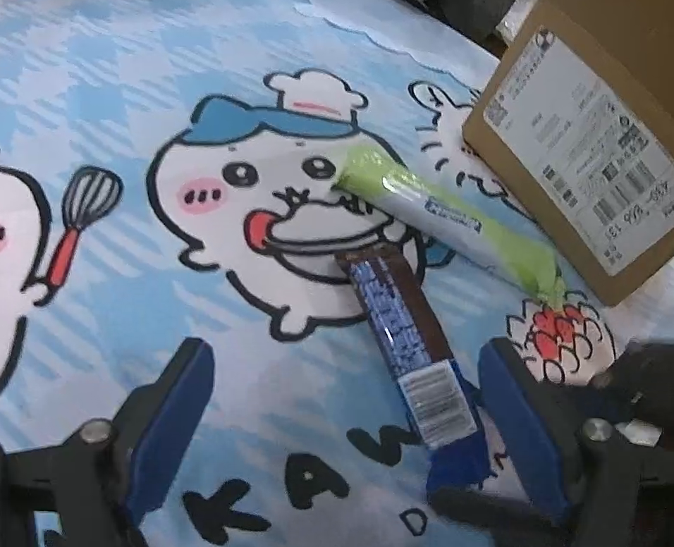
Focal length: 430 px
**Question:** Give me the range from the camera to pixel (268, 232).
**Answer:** Depth: 7.5 inches.

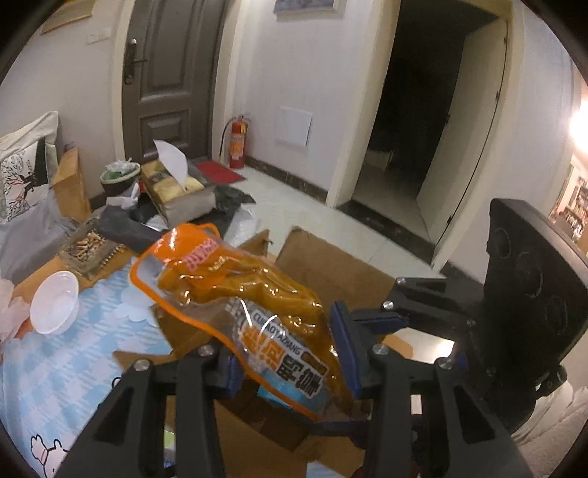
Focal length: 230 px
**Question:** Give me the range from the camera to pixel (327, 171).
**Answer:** Depth: 59.8 inches.

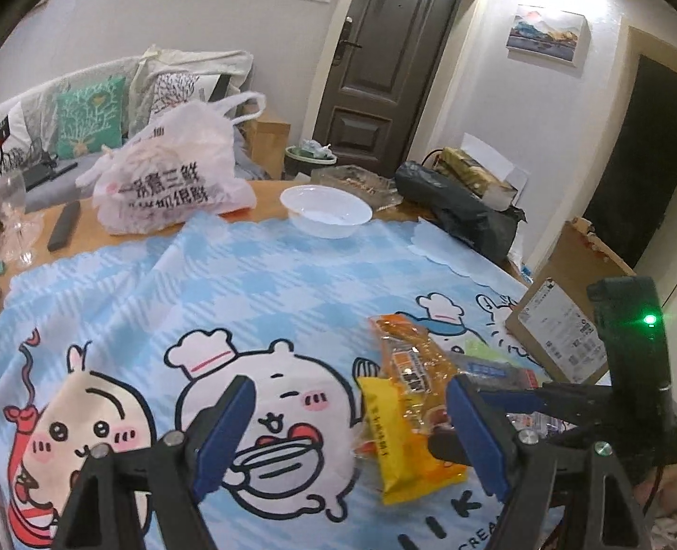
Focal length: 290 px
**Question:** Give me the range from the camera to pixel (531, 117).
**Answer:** Depth: 52.3 inches.

